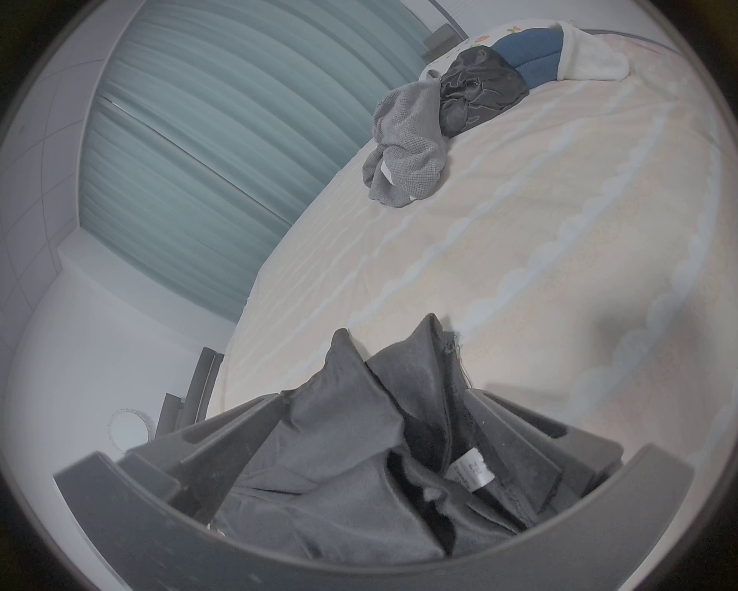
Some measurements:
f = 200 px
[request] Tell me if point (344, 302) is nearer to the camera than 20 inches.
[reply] Yes
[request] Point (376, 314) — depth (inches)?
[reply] 7.7 inches
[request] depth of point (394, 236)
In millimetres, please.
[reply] 239 millimetres
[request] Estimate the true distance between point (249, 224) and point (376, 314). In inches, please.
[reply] 66.6 inches
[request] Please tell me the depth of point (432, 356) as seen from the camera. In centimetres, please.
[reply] 11.8 centimetres
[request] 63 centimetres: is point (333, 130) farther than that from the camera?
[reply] Yes
